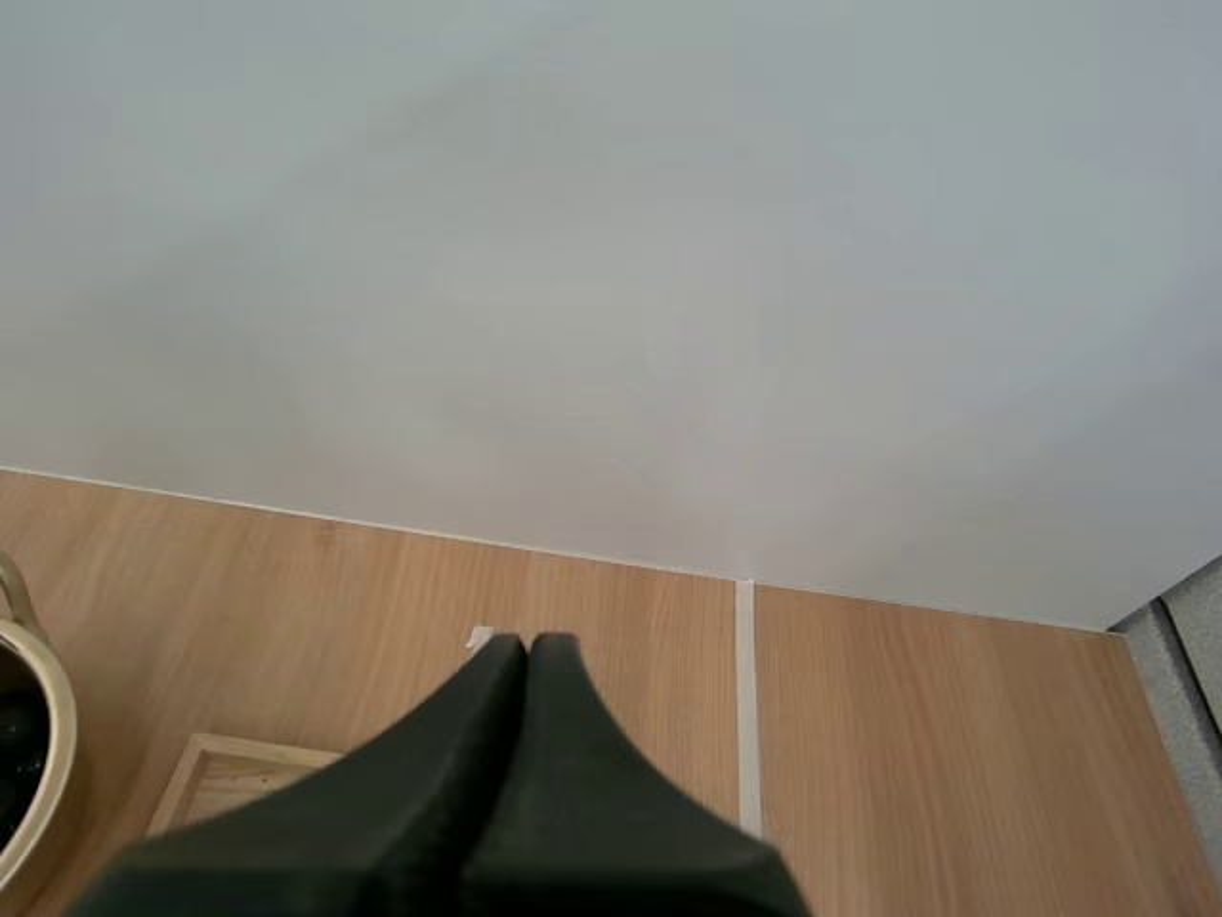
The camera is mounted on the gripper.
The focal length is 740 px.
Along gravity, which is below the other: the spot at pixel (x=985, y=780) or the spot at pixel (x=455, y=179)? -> The spot at pixel (x=985, y=780) is lower.
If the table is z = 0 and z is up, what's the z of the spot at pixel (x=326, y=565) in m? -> It's 0.000 m up.
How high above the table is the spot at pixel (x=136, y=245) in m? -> It's 0.207 m up.
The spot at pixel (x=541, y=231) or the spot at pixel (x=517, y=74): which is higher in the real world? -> The spot at pixel (x=517, y=74) is higher.
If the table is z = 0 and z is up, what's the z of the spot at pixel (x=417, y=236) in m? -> It's 0.235 m up.
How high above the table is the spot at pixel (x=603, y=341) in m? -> Its height is 0.194 m.
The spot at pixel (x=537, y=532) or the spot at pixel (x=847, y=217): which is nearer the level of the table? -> The spot at pixel (x=537, y=532) is lower.
